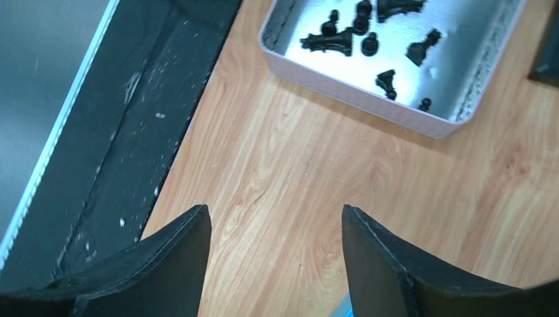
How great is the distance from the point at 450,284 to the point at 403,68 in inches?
11.00

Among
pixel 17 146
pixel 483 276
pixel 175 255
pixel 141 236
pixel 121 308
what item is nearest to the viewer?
pixel 121 308

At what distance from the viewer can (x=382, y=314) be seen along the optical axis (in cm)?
9.1

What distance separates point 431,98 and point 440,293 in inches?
11.09

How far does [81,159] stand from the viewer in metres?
0.350

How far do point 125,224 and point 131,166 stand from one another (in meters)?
0.054

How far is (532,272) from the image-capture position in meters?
0.285

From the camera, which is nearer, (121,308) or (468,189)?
(121,308)

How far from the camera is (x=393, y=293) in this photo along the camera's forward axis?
0.082m

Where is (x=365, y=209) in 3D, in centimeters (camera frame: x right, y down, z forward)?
(7.3, 4.3, 31.1)

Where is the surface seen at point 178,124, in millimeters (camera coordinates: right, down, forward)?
(-95, -31, 344)

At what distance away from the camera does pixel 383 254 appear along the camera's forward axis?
0.304 ft

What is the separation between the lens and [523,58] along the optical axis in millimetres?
308

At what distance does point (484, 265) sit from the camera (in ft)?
0.955

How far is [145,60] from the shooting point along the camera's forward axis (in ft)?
1.162

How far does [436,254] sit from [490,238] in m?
0.044

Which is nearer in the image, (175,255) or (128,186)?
(175,255)

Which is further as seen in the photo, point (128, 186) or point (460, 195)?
point (128, 186)

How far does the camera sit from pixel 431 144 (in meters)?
0.310

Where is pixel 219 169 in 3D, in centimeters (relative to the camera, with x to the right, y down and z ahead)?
(-5.5, 1.0, 33.5)

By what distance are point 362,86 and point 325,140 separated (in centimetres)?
5.7

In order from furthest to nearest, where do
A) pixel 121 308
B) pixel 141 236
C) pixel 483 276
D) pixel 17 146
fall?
1. pixel 17 146
2. pixel 141 236
3. pixel 483 276
4. pixel 121 308

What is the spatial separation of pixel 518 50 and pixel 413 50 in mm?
88
